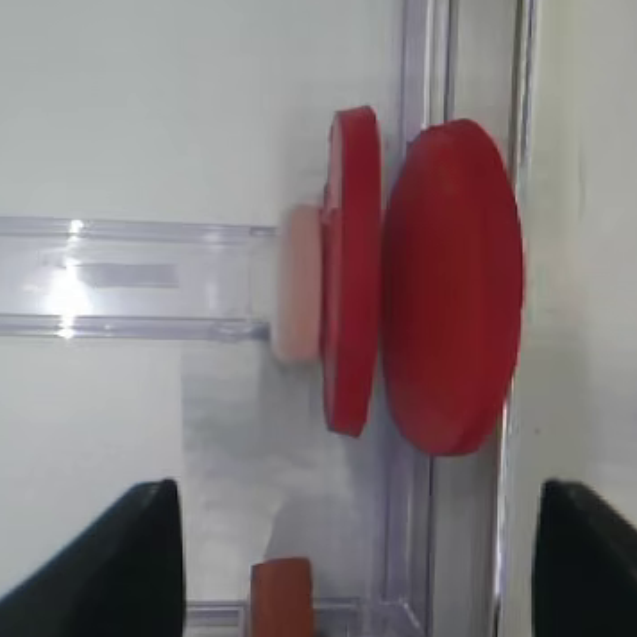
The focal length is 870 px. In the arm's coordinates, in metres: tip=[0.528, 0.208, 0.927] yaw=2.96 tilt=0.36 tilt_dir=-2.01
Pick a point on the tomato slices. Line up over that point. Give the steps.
Tomato slices: at (424, 306)
Spot straight below the gripper: (318, 416)
Gap right in the picture ≈ 0.023 m
Gap up in the picture ≈ 0.028 m
Picture right, in the arm's axes = (cos(yaw), sin(yaw)) = (cos(2.96), sin(2.96)) = (-0.984, 0.181)
Picture up, in the arm's axes = (-sin(yaw), cos(yaw)) = (-0.181, -0.984)
Move = gap right × picture right + gap up × picture up = 0.023 × (-0.984, 0.181) + 0.028 × (-0.181, -0.984) = (-0.028, -0.023) m
Target = tip + move = (0.528, 0.208) + (-0.028, -0.023) = (0.500, 0.185) m
Distance to move = √((-0.028)² + (-0.023)²) = 0.036 m
Lined up before the move (within 0.02 m)? 0.036 ≥ 0.02, so no
